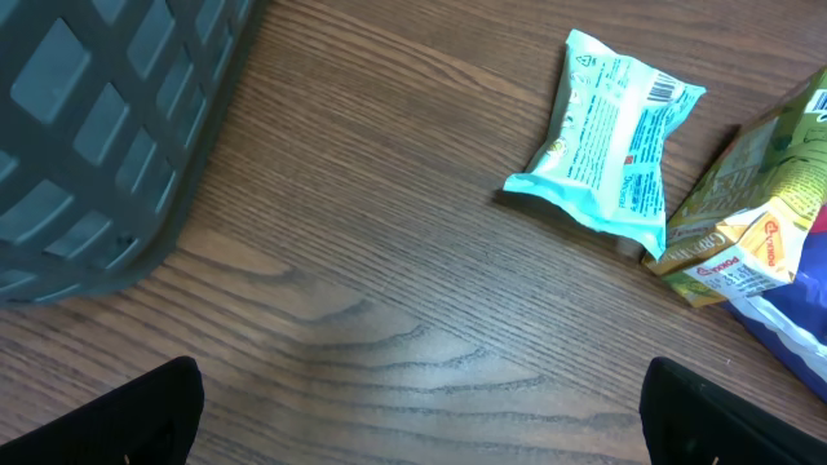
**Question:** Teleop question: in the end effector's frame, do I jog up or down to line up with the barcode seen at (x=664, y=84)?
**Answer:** up

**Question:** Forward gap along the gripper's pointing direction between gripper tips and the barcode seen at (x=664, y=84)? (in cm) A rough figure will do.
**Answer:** 18 centimeters

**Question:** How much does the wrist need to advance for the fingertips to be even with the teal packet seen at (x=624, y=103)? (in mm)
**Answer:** 172 millimeters

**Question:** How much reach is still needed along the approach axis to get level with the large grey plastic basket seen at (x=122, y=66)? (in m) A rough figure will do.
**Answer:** 0.06 meters

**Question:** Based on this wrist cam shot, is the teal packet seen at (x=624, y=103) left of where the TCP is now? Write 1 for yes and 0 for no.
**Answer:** 0

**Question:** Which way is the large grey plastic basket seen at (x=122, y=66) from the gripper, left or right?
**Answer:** left

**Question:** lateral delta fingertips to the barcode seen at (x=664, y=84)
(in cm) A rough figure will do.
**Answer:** right 14 centimeters

